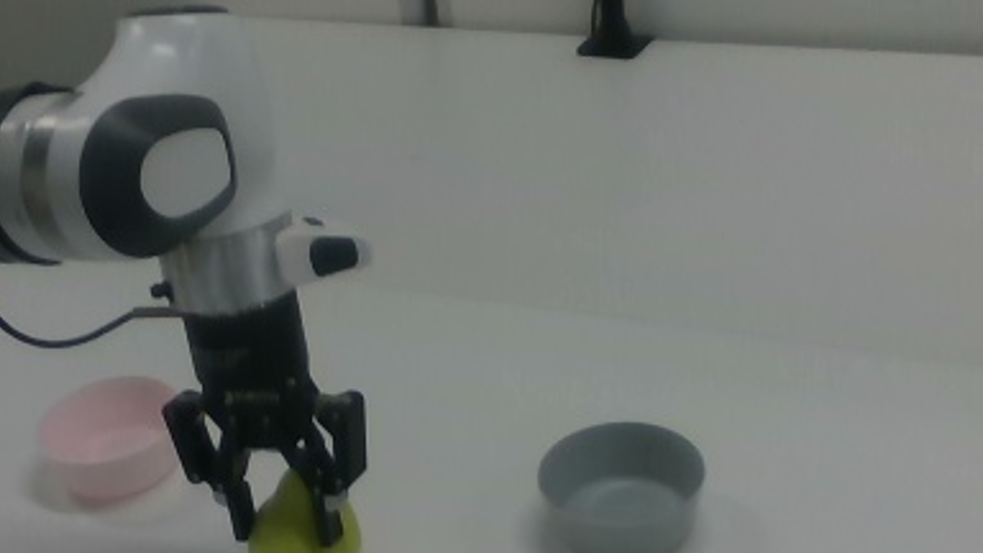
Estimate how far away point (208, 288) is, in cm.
94.5
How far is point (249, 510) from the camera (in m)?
1.06
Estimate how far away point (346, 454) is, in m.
0.99
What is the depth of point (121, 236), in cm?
85.5
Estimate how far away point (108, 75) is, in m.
0.88
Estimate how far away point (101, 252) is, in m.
0.87
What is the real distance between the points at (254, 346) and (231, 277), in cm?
4.9
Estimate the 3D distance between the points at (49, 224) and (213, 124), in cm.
10.9
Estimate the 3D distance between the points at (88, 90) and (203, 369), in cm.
19.7
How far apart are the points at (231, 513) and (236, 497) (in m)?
0.01
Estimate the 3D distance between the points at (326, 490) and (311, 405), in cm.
5.8
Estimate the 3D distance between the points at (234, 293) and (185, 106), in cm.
12.4
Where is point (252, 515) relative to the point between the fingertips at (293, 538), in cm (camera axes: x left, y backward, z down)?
2.9, -1.4, -1.4
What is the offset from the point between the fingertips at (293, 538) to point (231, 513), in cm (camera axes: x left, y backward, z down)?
4.1, 0.1, -1.7
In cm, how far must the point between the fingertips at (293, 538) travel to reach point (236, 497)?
4.7
